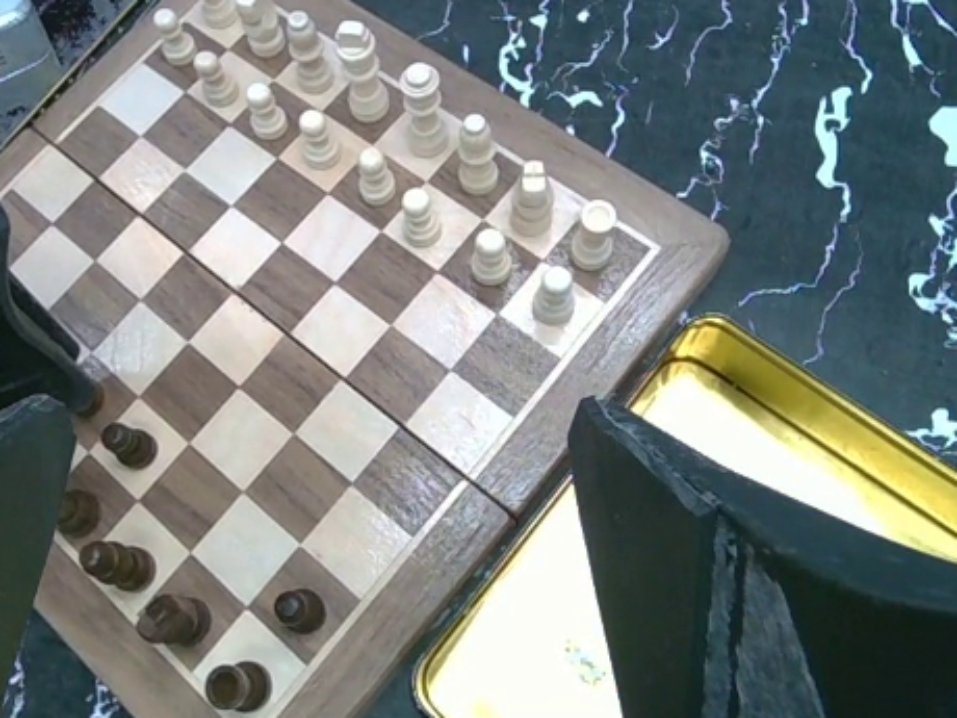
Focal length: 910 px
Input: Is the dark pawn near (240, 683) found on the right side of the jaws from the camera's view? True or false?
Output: False
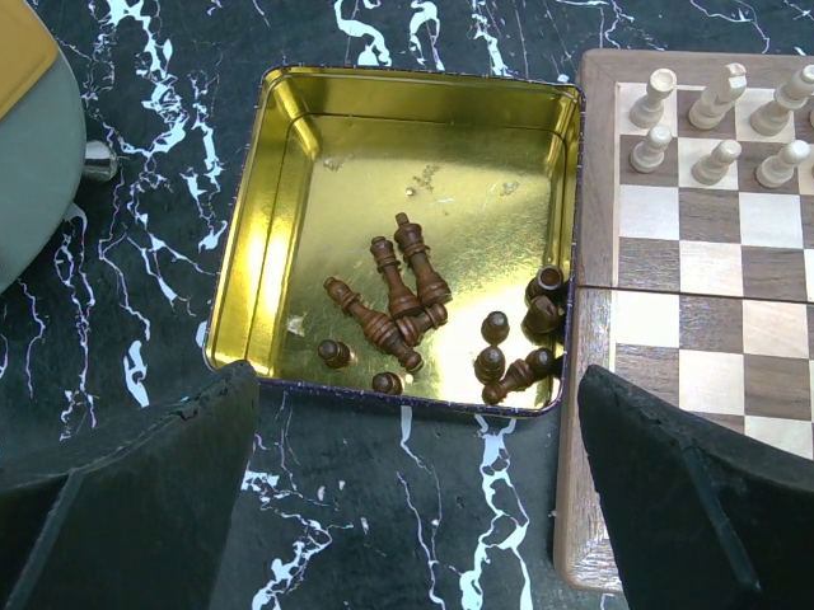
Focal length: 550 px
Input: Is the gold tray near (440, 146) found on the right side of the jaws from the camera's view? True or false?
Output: True
